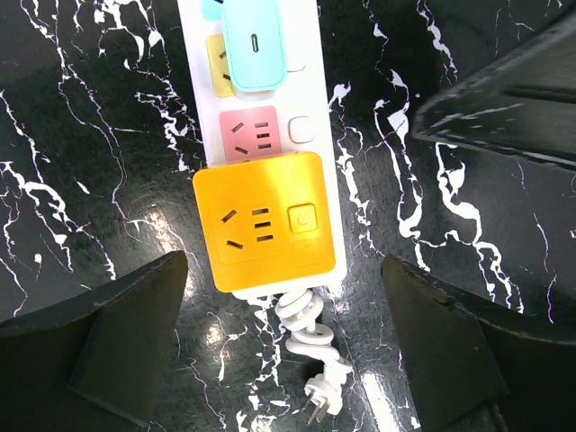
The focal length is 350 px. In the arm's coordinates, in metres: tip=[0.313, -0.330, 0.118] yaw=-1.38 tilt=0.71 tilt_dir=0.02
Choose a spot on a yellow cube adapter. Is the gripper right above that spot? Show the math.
Yellow cube adapter: pixel (266, 221)
Going straight down, the gripper lands at: (280, 254)
Gap right in the image ~ -0.006 m
Gap up in the image ~ 0.015 m
Image right, in the arm's axes = (cos(yaw), sin(yaw)) = (cos(-1.38), sin(-1.38)) = (0.190, -0.982)
Image up, in the arm's axes = (-sin(yaw), cos(yaw)) = (0.982, 0.190)
Move = gap right * image right + gap up * image up = -0.006 * (0.190, -0.982) + 0.015 * (0.982, 0.190) = (0.014, 0.009) m
Target = tip + move = (0.313, -0.330) + (0.014, 0.009) = (0.327, -0.321) m
Length of the move = sqrt(0.014**2 + 0.009**2) = 0.017 m
Lined up (within 0.02 m)? 0.017 < 0.02, so yes
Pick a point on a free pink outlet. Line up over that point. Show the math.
Free pink outlet: pixel (251, 134)
Going straight down, the gripper lands at: (280, 254)
Gap right in the image ~ -0.011 m
Gap up in the image ~ 0.058 m
Image right, in the arm's axes = (cos(yaw), sin(yaw)) = (cos(-1.38), sin(-1.38)) = (0.190, -0.982)
Image up, in the arm's axes = (-sin(yaw), cos(yaw)) = (0.982, 0.190)
Move = gap right * image right + gap up * image up = -0.011 * (0.190, -0.982) + 0.058 * (0.982, 0.190) = (0.055, 0.022) m
Target = tip + move = (0.313, -0.330) + (0.055, 0.022) = (0.368, -0.308) m
Length of the move = sqrt(0.055**2 + 0.022**2) = 0.059 m
Lined up already (within 0.02 m)? 0.059 >= 0.02, so no
